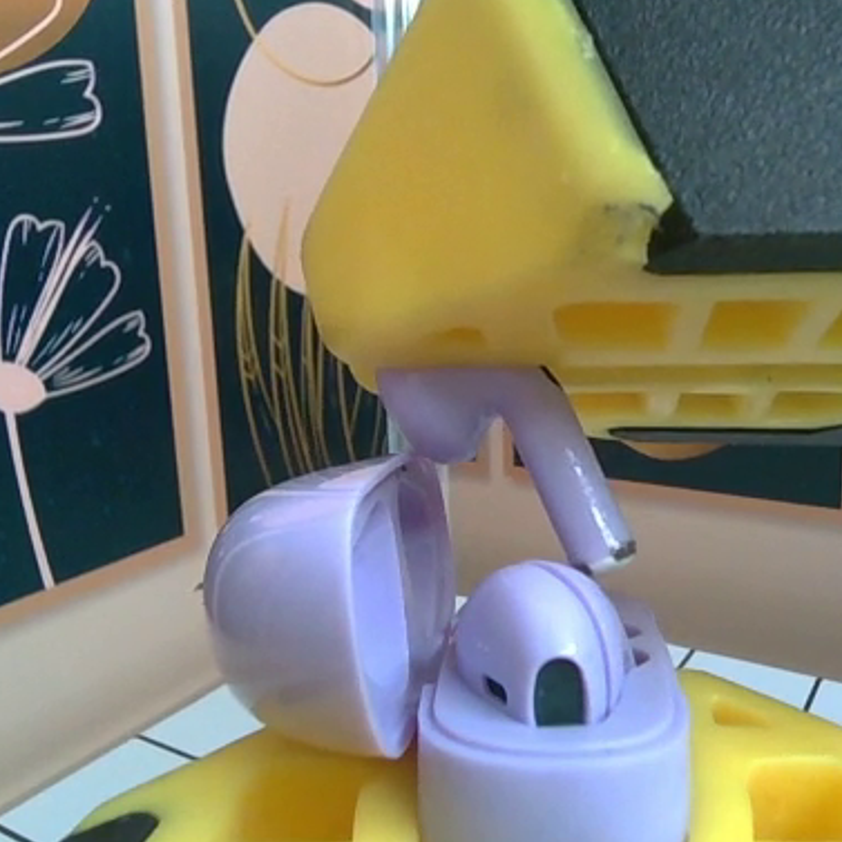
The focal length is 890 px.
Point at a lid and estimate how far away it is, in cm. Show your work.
Position in the image: (331, 568)
Opposite edges: (330, 470), (330, 749)
Span in the image = 749 - 470 = 279 px
Actual span ~ 2.4 cm
Distance from the camera = focal length * actual span / span in the image = 890 * 2.4 / 279 = 7.7 cm
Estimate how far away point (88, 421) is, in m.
0.588
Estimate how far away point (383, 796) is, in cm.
7.5
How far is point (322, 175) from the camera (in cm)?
76.4
